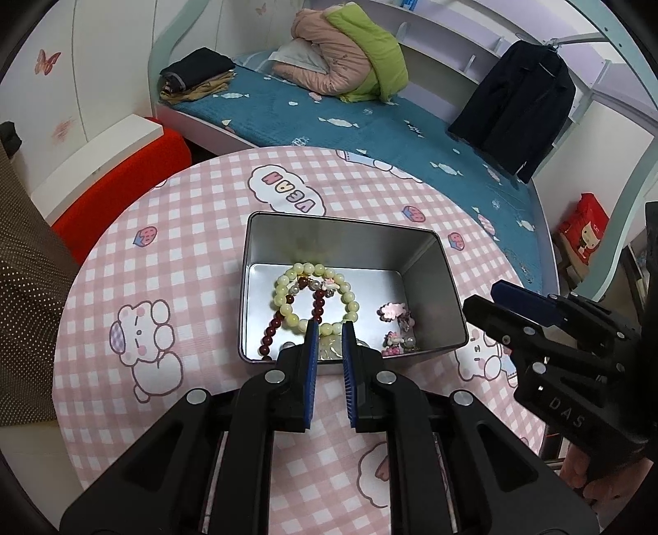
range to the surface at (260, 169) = 270 mm
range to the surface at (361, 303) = 216 mm
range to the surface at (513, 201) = 1032 mm
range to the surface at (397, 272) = 242 mm
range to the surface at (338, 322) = 196 mm
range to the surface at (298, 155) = 299 mm
